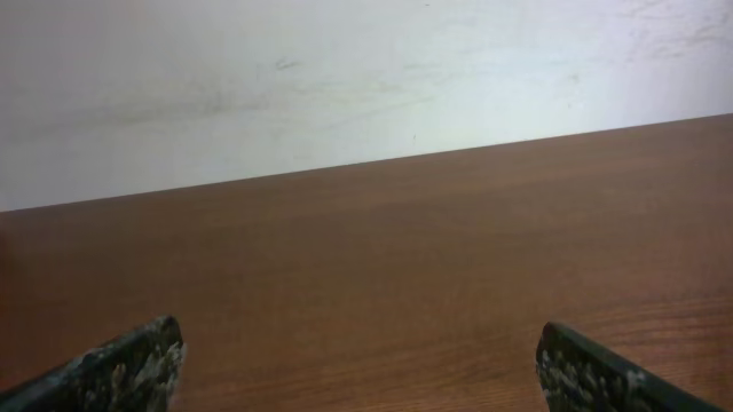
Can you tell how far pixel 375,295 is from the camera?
I'd estimate 35 cm.
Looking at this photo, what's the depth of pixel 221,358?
Close to 31 cm.
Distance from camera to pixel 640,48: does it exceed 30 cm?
yep
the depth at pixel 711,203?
I'd say 43 cm.
